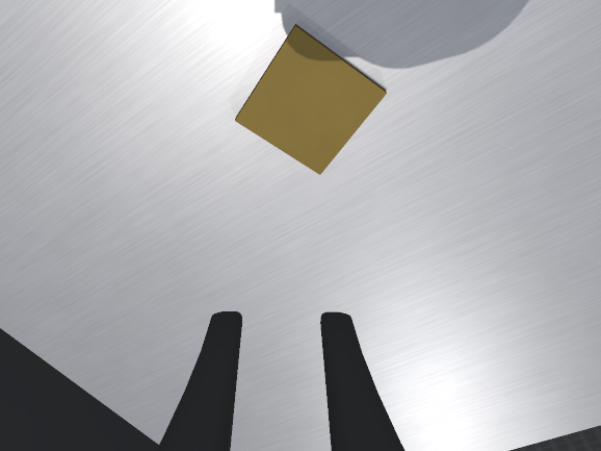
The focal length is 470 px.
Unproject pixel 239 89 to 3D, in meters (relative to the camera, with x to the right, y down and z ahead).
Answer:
(-0.040, -0.088, 0.303)

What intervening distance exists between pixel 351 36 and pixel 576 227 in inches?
8.77

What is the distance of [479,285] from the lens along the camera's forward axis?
0.39 metres

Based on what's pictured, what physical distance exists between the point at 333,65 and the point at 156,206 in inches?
6.56

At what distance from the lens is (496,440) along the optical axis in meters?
0.51

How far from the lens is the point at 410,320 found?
416 millimetres

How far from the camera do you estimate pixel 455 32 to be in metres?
0.28

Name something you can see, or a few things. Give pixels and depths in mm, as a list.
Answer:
- tile (309, 101): 300 mm

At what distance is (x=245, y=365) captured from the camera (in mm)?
451

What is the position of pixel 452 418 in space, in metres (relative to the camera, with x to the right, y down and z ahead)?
(0.158, 0.201, 0.494)

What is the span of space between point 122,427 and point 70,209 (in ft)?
1.51

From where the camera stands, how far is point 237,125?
1.037 ft

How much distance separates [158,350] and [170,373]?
0.111 feet

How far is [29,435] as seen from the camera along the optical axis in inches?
21.79

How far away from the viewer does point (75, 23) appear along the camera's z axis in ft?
0.92
